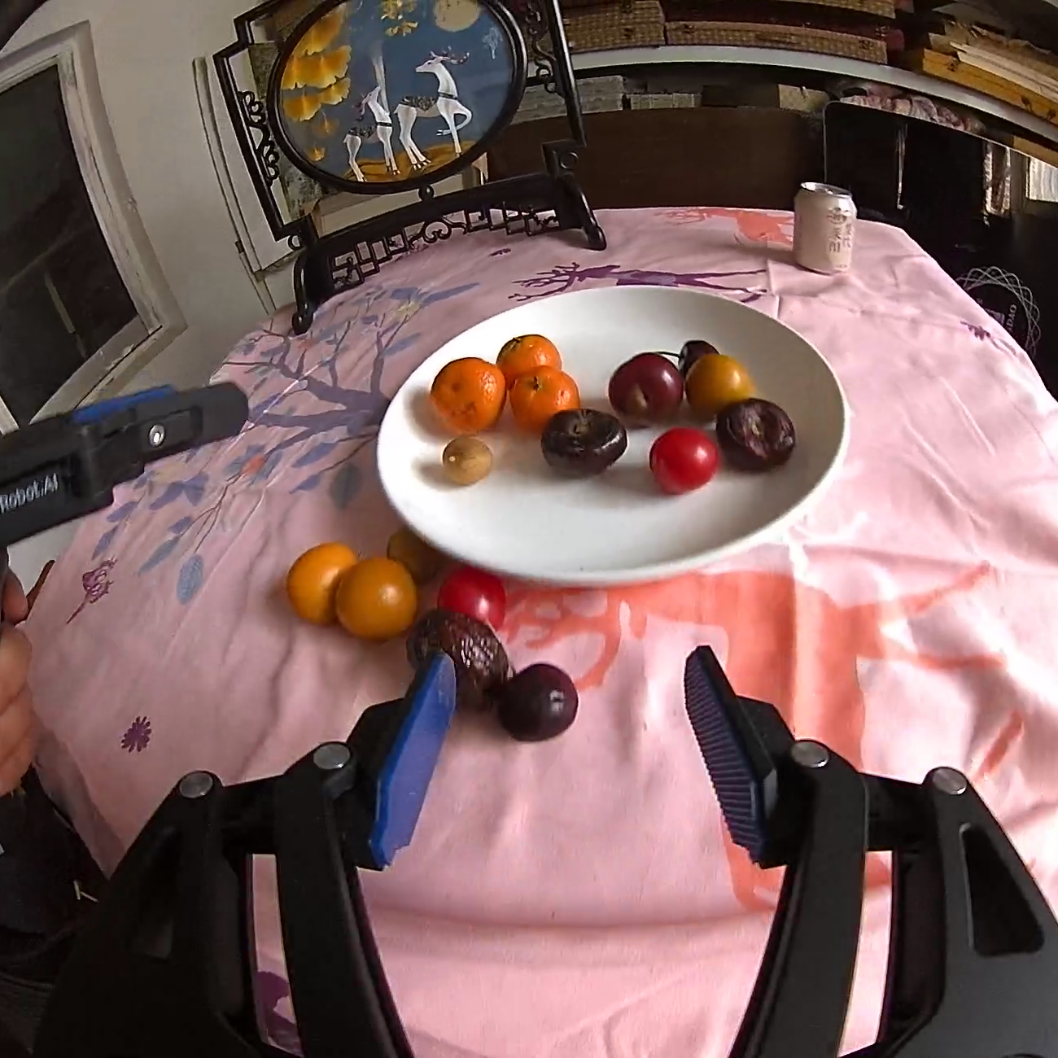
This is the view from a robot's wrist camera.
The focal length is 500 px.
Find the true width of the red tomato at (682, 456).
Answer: 3.2 centimeters
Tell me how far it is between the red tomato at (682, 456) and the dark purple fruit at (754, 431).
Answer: 4.2 centimeters
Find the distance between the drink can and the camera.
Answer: 36.2 centimeters
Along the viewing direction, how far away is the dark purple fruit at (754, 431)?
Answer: 22.6 centimeters
